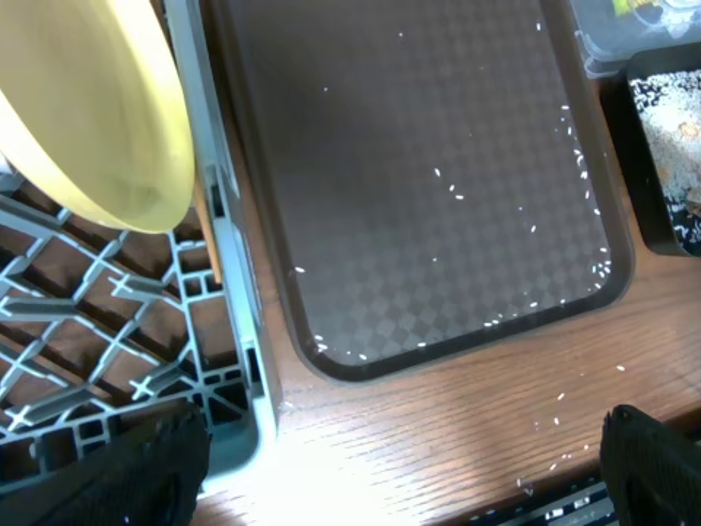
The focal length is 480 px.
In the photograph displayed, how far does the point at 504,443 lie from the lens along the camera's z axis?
0.367 metres

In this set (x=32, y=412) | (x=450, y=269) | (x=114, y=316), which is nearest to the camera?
(x=32, y=412)

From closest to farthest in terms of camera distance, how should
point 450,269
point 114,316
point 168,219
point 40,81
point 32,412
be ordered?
point 40,81 < point 168,219 < point 32,412 < point 114,316 < point 450,269

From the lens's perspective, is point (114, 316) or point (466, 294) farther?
point (466, 294)

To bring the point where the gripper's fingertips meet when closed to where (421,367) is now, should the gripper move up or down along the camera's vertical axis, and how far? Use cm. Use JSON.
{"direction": "down", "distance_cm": 4.6}

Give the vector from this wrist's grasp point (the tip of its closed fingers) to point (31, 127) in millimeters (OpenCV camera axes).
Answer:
(-118, -81, 80)

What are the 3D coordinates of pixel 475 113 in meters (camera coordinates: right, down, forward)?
(0.105, -0.126, 0.391)

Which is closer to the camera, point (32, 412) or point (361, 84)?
point (32, 412)

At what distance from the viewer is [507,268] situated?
380mm

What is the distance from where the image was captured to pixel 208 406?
1.056 ft

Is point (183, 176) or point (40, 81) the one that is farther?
point (183, 176)

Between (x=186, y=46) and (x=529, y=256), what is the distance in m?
0.289

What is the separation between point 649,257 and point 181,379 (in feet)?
1.314

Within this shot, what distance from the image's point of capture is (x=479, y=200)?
0.383 meters

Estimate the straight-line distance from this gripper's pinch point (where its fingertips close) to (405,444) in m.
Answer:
0.282

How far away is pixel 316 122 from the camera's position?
0.367 metres

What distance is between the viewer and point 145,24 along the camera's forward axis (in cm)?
27.9

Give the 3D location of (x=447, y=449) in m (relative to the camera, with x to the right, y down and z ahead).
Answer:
(0.075, 0.144, 0.360)

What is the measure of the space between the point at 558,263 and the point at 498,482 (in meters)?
0.185

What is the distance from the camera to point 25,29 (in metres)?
0.201

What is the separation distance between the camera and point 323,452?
346 mm

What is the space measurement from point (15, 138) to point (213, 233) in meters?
0.098

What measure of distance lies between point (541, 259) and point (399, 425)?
17.9cm

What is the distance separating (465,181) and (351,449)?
0.742ft

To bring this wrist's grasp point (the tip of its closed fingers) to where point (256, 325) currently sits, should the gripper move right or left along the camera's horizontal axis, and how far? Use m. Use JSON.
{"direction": "left", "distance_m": 0.058}

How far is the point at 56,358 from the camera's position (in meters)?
0.323

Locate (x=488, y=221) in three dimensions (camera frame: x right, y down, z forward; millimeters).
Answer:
(114, -34, 382)
